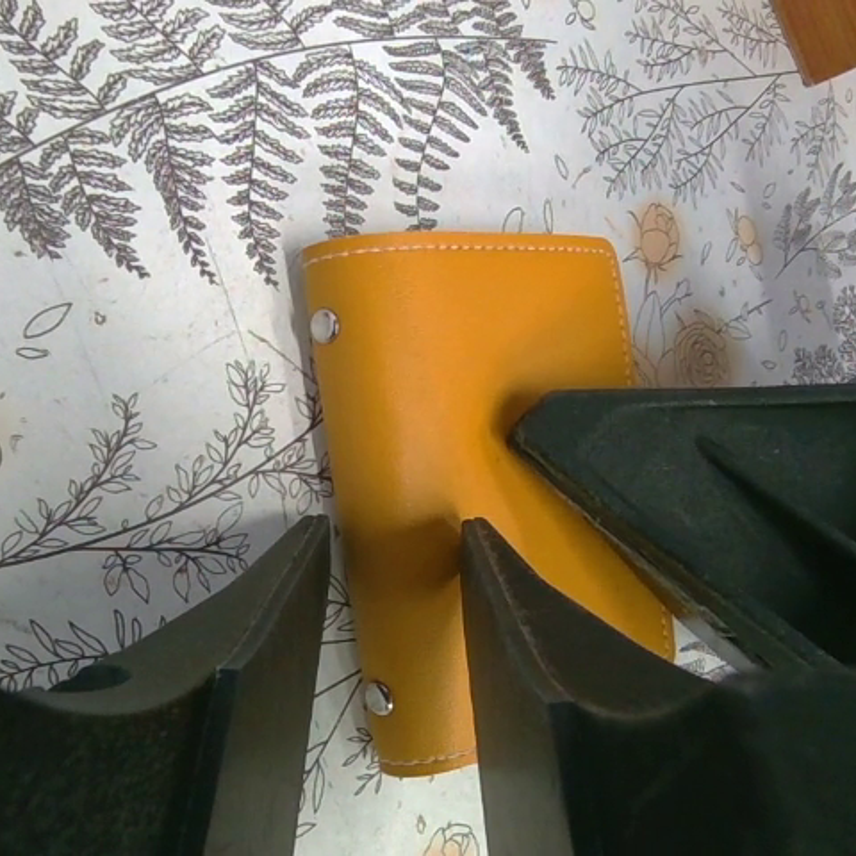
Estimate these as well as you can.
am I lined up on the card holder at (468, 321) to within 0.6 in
No.
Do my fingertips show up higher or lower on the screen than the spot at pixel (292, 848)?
Higher.
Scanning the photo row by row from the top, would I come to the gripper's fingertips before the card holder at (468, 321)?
No.
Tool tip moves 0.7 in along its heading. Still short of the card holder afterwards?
Yes.
